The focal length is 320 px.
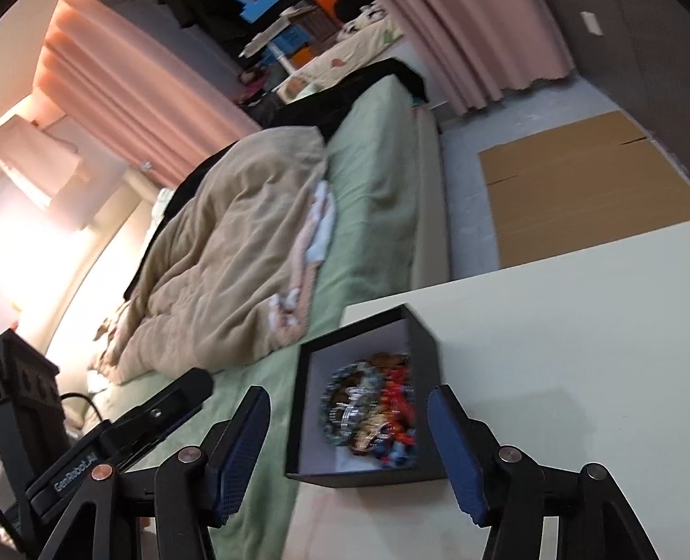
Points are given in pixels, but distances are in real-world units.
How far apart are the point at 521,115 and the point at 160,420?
5.010ft

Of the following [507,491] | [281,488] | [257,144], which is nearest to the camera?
[507,491]

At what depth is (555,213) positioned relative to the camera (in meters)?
0.745

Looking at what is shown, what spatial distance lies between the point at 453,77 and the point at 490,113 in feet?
0.819

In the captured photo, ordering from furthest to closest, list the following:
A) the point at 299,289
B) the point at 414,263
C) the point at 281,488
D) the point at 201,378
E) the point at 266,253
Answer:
the point at 414,263
the point at 266,253
the point at 299,289
the point at 281,488
the point at 201,378

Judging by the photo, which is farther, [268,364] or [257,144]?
[257,144]

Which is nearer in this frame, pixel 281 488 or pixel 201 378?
pixel 201 378

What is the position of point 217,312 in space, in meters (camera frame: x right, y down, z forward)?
(-0.183, 0.044, 0.429)

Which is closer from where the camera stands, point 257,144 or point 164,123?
point 257,144

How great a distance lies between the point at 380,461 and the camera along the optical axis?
0.211 m

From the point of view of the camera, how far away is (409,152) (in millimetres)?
785

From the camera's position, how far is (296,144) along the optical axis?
2.161ft

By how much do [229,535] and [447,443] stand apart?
1.053ft

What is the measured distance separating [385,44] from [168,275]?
1.373 meters

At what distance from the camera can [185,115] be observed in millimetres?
1588

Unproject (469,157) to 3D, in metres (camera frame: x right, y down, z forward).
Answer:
(0.500, -0.509, 1.161)

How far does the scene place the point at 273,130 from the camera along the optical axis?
671mm

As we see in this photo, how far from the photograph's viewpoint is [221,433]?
0.083m

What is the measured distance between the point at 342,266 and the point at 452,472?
1.209ft

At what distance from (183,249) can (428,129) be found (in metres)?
0.950

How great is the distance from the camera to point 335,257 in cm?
45.8

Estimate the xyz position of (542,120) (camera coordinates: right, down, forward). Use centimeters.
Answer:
(79.2, -67.4, 99.7)

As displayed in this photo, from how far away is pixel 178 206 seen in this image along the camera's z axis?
2.579 feet
